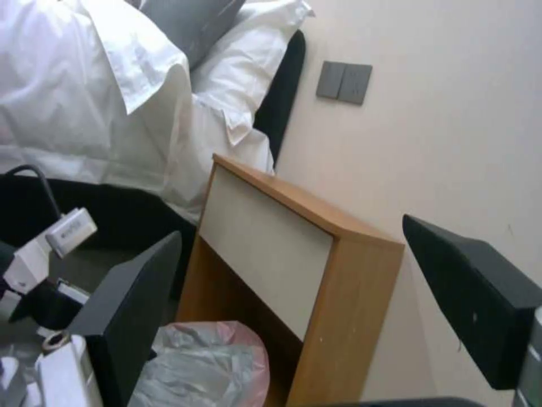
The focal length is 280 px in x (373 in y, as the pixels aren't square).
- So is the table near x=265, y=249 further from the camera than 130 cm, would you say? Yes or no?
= no
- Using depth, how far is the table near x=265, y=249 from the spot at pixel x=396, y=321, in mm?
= 377
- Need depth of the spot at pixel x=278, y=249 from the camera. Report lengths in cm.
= 52.8
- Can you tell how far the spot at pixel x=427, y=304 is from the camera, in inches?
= 25.0
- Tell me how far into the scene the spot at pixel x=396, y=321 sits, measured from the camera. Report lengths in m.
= 0.677
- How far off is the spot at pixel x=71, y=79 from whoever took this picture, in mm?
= 491
